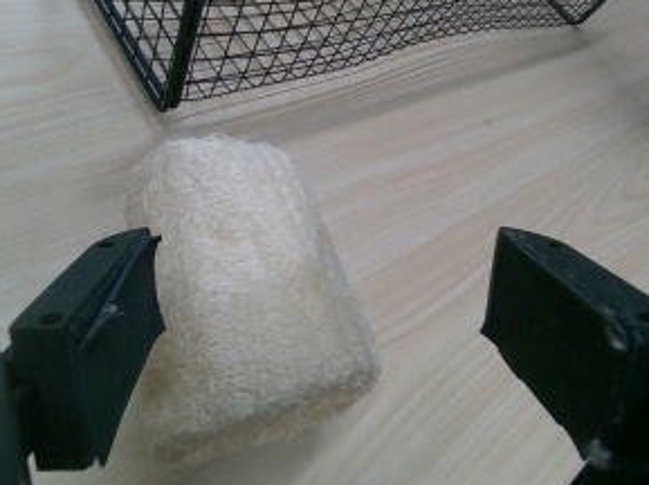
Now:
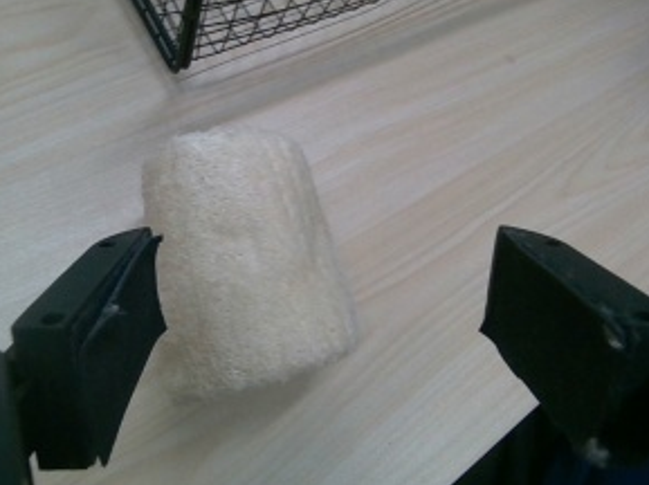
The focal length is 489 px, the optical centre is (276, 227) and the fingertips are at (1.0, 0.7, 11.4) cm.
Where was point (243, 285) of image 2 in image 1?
[246, 293]
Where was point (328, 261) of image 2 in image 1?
[340, 278]
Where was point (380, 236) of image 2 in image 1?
[381, 284]
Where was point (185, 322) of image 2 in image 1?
[176, 339]
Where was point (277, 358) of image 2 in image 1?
[291, 374]
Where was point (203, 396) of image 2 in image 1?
[197, 432]
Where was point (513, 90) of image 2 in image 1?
[495, 150]
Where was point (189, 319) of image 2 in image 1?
[181, 336]
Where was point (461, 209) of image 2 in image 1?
[462, 258]
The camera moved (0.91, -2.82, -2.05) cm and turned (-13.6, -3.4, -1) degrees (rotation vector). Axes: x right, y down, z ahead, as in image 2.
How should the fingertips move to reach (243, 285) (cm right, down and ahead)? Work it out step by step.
In image 1: (246, 293)
Lens distortion: small
Corrected for the turn = (246, 293) rotated by (13.6, 3.4, 1) degrees = (275, 176)
Parallax in y = 176 - 285 = -109 px
Pixels from centre = 176 - 227 = -51 px
Depth = (focal length · move down - pixels from centre · move ahead) / parallax = (489 · (-2.82) - (-51) · (-2.05)) / (-109) = (-1378.98 - 104.55) / (-109) = -1483.53 / (-109) = 13.6 cm
Right of the camera = (x - centre x) · depth / focal length = (243 - 276) · 13.6 / 489 = -0.9 cm
Down from the camera = (y - centre y) · depth / focal length = (285 - 227) · 13.6 / 489 = 1.6 cm
Offset = (right, down, depth) - fingertips = (-0.9, 1.6, 13.6) - (1.0, 0.7, 11.4) = (-1.9, 0.9, 2.2) cm
Would closing now pinch that exact spot? no
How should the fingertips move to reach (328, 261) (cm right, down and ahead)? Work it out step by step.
In image 1: (340, 278)
Lens distortion: small
Corrected for the turn = (340, 278) rotated by (13.6, 3.4, 1) degrees = (370, 163)
Parallax in y = 163 - 261 = -98 px
Pixels from centre = 163 - 227 = -64 px
Depth = (focal length · move down - pixels from centre · move ahead) / parallax = (489 · (-2.82) - (-64) · (-2.05)) / (-98) = (-1378.98 - 131.2) / (-98) = -1510.18 / (-98) = 15.4 cm
Right of the camera = (x - centre x) · depth / focal length = (328 - 276) · 15.4 / 489 = 1.6 cm
Down from the camera = (y - centre y) · depth / focal length = (261 - 227) · 15.4 / 489 = 1.1 cm
Offset = (right, down, depth) - fingertips = (1.6, 1.1, 15.4) - (1.0, 0.7, 11.4) = (0.6, 0.4, 4.0) cm
Would closing now pinch that exact spot? no
